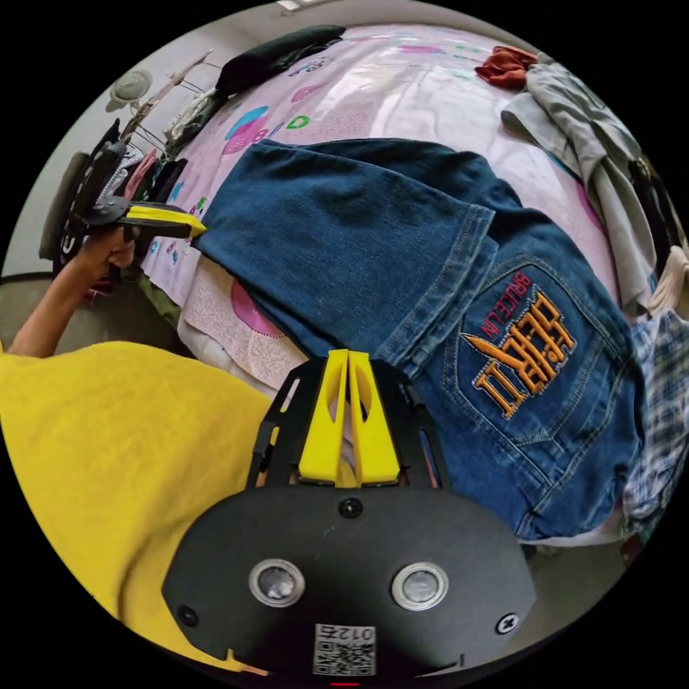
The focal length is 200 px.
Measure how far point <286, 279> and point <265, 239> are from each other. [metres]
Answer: 0.074 m
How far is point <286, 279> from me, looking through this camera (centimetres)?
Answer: 23.5 cm
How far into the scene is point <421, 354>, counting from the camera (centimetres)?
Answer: 18.3 cm
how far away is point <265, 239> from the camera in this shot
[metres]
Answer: 0.239 m
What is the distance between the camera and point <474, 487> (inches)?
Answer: 6.3 in
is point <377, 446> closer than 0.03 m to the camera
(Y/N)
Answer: N
